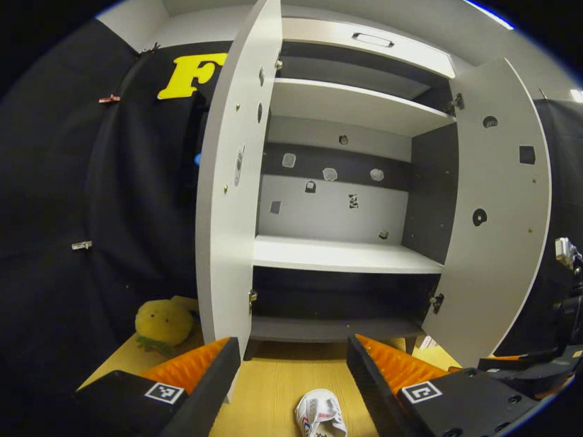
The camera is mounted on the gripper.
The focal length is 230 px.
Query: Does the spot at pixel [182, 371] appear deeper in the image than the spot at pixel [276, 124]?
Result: No
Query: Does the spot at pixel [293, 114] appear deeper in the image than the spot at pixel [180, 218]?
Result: No
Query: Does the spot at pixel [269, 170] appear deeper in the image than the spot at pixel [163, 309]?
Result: Yes
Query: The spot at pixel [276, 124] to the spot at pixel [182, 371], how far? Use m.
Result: 0.731 m
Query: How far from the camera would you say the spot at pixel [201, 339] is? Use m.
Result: 0.537 m
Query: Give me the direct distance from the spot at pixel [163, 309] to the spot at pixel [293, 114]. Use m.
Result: 0.761 m
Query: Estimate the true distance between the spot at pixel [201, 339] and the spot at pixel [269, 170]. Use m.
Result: 0.624 m
